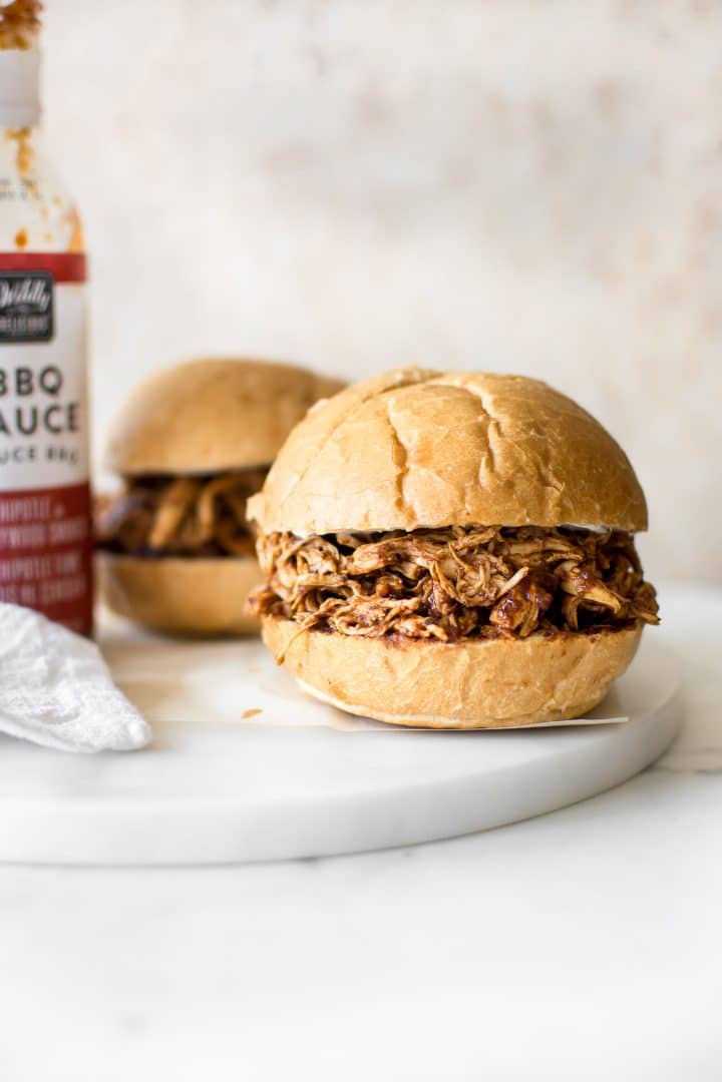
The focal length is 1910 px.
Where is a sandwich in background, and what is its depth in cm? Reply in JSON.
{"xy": [195, 490], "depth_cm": 67.3}
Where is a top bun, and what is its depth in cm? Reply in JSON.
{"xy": [449, 459], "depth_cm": 52.6}
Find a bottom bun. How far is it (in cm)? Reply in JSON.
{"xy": [453, 675], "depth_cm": 52.4}
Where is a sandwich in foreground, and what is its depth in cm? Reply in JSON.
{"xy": [453, 554], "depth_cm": 53.0}
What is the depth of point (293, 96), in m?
0.826
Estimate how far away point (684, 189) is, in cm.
77.7
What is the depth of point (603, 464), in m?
0.540
